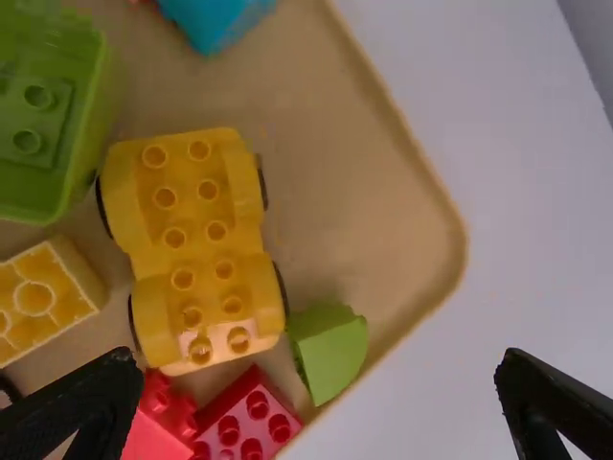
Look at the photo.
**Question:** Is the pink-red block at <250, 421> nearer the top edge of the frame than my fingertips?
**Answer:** No.

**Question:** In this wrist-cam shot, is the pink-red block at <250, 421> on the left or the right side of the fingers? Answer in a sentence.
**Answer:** To bring the tool in line with the pink-red block at <250, 421>, nudge it left.

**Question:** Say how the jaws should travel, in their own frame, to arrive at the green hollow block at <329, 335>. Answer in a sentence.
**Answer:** The fingertips will meet the green hollow block at <329, 335> after a gripper-frame move of 0.006 metres right, 0.038 metres down and 0.056 metres forward.

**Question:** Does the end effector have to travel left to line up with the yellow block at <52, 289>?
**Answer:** yes

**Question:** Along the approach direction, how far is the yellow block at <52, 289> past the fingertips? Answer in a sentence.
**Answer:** Projected onto the approach axis, the distance from the fingertips to the yellow block at <52, 289> comes to 0.042 metres.

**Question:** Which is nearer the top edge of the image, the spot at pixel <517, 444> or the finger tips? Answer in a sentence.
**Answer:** The finger tips are nearer the top of the image than the spot at pixel <517, 444>.

